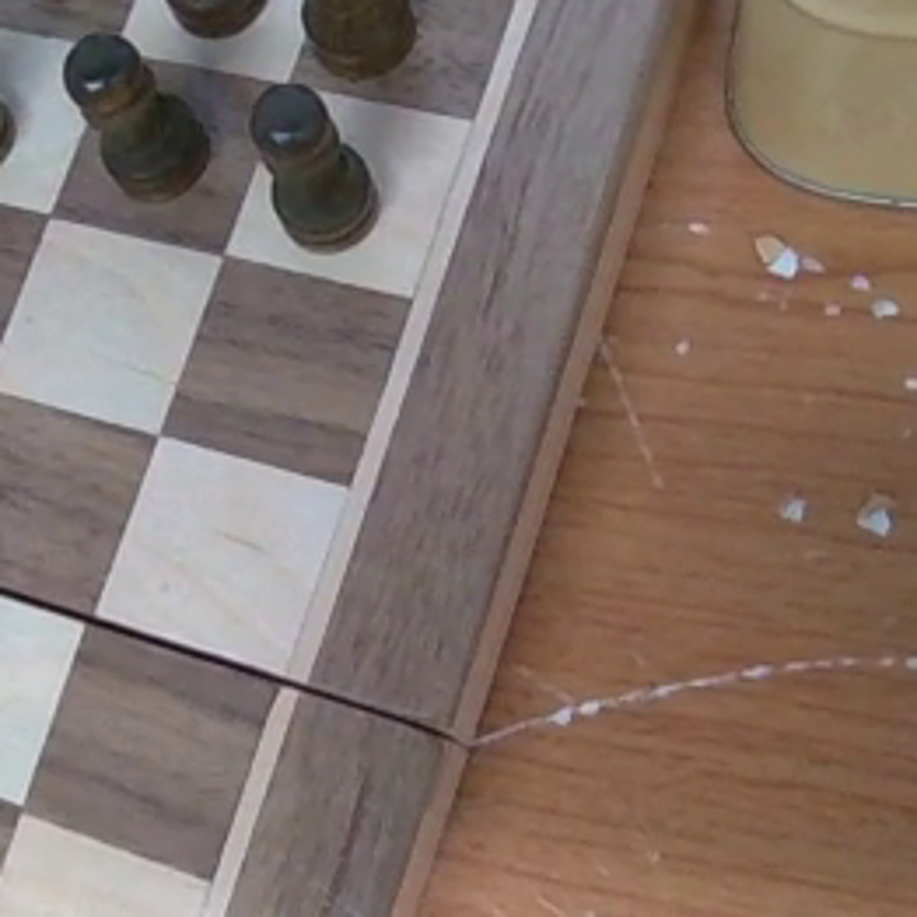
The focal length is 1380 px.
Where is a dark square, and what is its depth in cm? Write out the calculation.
Pixel: (159, 733)
Endpoints: (118, 845), (181, 656)
Span in the image = √((181 − 118)² + (845 − 656)²) = 199 px
Actual span ≈ 2.8 cm
Distance = focal length × actual span / span in the image = 1380 × 2.8 / 199 = 19.4 cm
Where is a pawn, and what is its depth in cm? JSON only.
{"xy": [320, 183], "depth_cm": 19.3}
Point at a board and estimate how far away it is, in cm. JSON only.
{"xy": [197, 435], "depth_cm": 20.3}
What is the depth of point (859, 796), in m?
0.198
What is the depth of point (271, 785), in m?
0.190
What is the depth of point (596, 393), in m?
0.218
